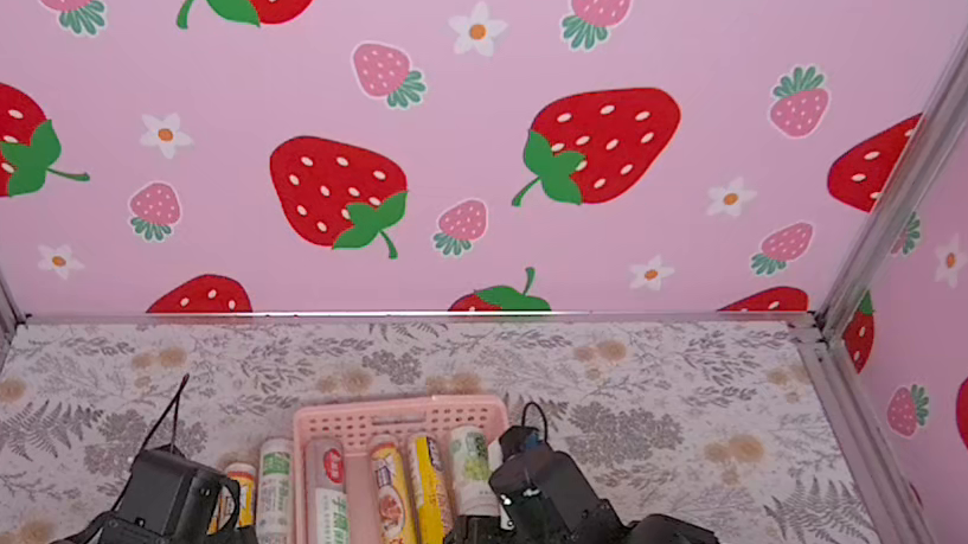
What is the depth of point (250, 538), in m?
0.736
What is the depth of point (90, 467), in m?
1.077
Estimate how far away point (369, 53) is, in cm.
97.8
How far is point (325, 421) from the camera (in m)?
1.035
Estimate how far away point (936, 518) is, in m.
1.075
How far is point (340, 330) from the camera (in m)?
1.227
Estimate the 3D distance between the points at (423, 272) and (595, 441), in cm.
33.3
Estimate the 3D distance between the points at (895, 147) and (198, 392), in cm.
93.5
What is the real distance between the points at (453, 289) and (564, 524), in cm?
65.2
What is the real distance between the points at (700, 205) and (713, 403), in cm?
26.2
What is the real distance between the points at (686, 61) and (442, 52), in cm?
28.3
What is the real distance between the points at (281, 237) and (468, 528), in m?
0.569
